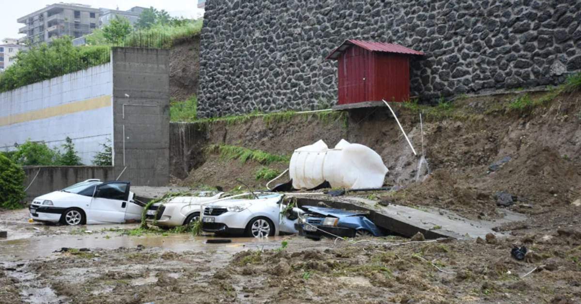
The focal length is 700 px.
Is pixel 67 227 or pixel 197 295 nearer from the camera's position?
pixel 197 295

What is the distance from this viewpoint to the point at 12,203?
25.9 meters

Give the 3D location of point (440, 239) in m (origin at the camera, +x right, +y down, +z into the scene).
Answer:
(2.72, 1.59, 12.72)

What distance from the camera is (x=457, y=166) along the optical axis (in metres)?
19.7

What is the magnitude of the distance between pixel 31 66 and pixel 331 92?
56.7 ft

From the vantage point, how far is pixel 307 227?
48.8ft

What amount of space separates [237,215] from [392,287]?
25.2 ft

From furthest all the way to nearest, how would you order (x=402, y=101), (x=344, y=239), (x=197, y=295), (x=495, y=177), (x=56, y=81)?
(x=56, y=81), (x=402, y=101), (x=495, y=177), (x=344, y=239), (x=197, y=295)

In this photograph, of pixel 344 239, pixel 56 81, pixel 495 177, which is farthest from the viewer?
pixel 56 81

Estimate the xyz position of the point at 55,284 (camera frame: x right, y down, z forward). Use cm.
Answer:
(-303, 171, 903)

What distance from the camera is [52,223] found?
20625 mm

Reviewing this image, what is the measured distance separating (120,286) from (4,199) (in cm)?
1905

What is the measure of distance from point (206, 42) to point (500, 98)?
56.3 feet

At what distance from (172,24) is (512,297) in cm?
4743

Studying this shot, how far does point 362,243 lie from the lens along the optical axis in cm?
1287

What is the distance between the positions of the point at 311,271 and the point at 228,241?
18.4 ft

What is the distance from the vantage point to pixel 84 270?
10.4 m

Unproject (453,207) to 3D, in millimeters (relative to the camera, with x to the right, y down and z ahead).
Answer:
(3720, 1277, 15984)

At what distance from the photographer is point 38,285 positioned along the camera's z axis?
30.0 ft

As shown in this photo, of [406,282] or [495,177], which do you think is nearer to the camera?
[406,282]

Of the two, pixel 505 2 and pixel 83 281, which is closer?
pixel 83 281

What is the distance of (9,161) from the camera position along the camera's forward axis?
2625 cm

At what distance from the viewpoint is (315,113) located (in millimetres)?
25953
